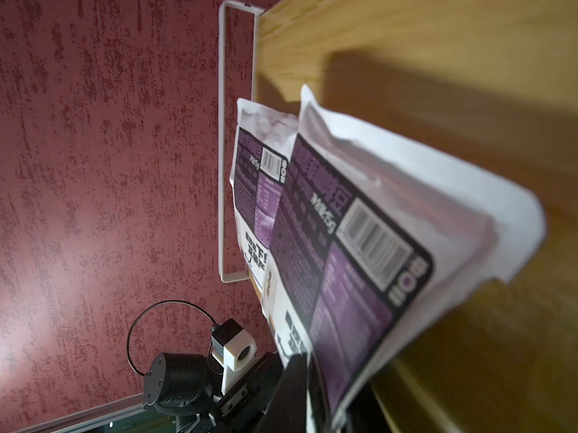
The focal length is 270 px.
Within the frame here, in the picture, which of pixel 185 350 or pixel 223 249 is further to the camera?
pixel 185 350

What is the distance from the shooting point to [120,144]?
60.2 centimetres

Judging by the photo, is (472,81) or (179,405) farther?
(179,405)

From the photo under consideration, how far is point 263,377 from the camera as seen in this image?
0.366 meters

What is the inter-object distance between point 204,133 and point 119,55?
19.3 centimetres

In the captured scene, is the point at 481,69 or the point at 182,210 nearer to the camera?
the point at 481,69

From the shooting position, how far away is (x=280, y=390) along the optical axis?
0.076m

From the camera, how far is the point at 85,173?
1.963 feet

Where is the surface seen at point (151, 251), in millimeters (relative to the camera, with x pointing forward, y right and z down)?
(694, -330, 80)

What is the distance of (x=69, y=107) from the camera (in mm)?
557

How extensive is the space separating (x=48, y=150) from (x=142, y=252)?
0.256 metres

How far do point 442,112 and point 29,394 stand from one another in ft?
3.253

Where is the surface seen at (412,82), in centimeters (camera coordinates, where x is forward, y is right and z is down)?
(6.9, 3.4, -3.4)

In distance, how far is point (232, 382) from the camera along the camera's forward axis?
35.8cm

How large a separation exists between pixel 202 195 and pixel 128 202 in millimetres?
154

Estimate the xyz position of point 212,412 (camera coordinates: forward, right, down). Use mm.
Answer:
(339, -91, 225)

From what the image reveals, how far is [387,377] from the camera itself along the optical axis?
84mm

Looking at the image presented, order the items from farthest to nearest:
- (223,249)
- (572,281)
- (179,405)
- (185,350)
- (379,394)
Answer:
1. (185,350)
2. (179,405)
3. (223,249)
4. (379,394)
5. (572,281)

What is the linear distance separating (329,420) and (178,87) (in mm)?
664

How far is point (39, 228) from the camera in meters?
0.602

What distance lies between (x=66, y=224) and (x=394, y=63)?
733 mm

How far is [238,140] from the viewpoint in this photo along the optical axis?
19.7 centimetres

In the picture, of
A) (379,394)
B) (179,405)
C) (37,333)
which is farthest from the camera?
(37,333)
